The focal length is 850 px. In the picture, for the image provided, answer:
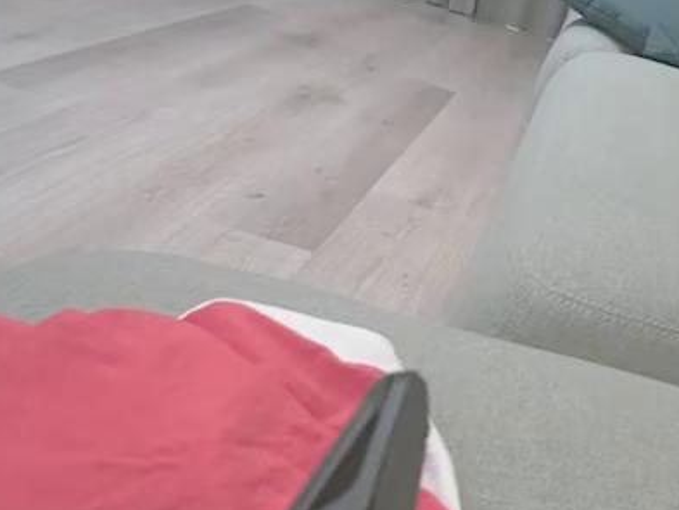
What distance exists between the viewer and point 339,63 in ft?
8.010

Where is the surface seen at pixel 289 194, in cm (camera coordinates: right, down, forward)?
(-7.6, -10.2, 153.8)

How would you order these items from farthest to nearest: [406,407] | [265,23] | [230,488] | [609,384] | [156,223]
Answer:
[265,23] > [156,223] > [609,384] > [230,488] > [406,407]

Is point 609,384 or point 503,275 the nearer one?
point 609,384

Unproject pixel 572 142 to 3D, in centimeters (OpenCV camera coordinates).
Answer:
(25.7, -12.9, 93.1)

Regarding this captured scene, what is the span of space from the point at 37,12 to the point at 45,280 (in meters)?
1.917

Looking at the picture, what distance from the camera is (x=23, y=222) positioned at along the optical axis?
128.7cm

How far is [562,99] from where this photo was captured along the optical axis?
117.8 centimetres

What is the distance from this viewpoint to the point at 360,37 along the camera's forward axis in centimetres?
279.2

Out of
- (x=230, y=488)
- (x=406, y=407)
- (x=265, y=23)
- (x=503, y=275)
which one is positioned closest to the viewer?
(x=406, y=407)

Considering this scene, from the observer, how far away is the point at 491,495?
32.4 centimetres

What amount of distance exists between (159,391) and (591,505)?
17.1 cm

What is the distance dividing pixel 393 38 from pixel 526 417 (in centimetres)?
264.9

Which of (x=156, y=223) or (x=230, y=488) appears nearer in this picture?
(x=230, y=488)

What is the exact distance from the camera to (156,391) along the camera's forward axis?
26.0cm

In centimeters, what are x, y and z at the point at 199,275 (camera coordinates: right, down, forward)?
(-7.1, 1.2, 49.4)

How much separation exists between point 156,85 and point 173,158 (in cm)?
38.8

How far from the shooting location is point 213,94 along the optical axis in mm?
1967

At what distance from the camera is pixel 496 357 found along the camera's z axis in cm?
44.5

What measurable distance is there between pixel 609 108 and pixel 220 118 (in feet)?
3.127

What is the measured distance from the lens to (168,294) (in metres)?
0.455

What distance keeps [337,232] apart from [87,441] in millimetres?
1190
